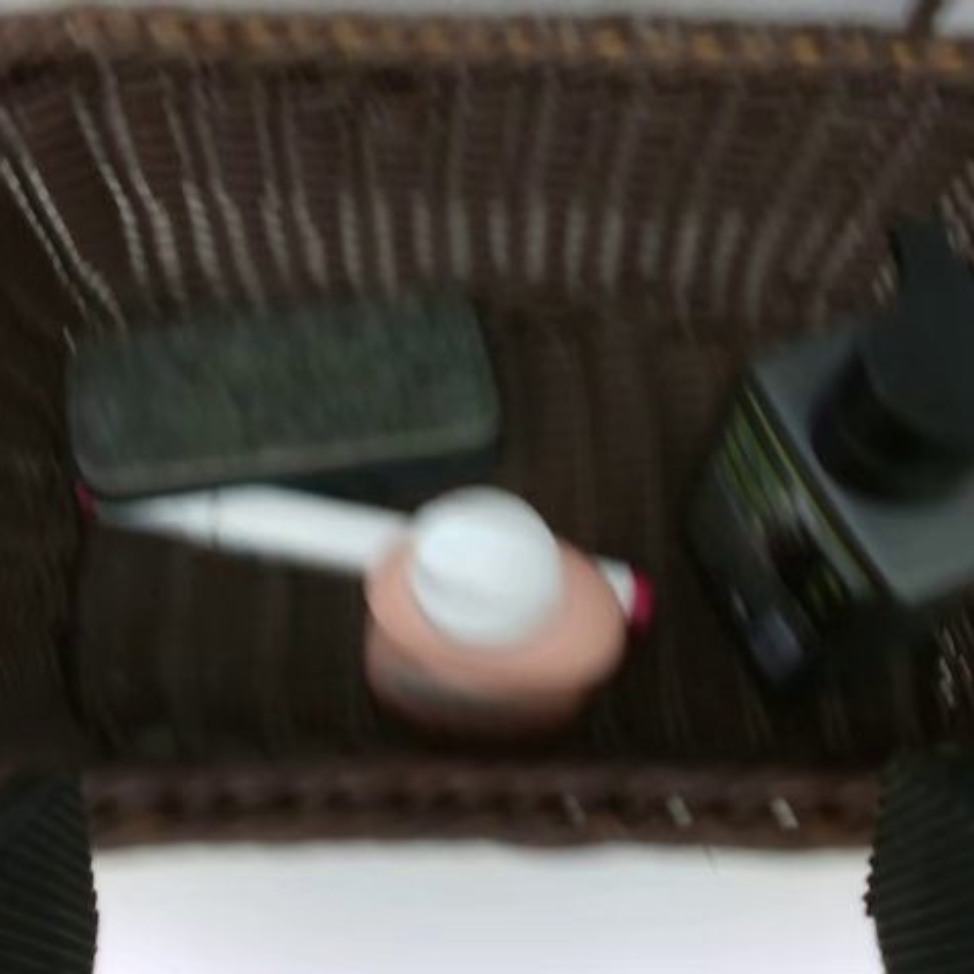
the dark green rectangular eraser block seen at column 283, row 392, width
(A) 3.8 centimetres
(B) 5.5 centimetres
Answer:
B
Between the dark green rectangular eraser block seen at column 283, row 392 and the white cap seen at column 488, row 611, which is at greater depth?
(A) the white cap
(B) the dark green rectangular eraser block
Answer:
B
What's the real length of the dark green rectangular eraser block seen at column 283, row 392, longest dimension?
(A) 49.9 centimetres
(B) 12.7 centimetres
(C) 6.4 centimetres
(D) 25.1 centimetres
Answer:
B
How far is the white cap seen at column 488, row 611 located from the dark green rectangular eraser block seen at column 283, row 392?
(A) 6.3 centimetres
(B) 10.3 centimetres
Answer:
B
